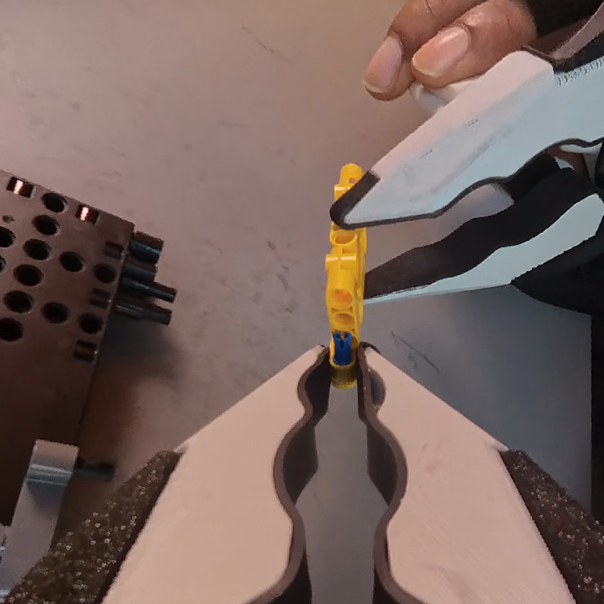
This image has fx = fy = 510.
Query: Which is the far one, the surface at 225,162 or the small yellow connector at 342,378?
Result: The surface at 225,162.
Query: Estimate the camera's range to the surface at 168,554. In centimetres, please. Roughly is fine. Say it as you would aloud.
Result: Seven centimetres.
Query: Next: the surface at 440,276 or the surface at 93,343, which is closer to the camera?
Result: The surface at 93,343.
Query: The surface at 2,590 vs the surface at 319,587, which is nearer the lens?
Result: The surface at 2,590.
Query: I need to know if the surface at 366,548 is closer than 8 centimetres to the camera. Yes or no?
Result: No.
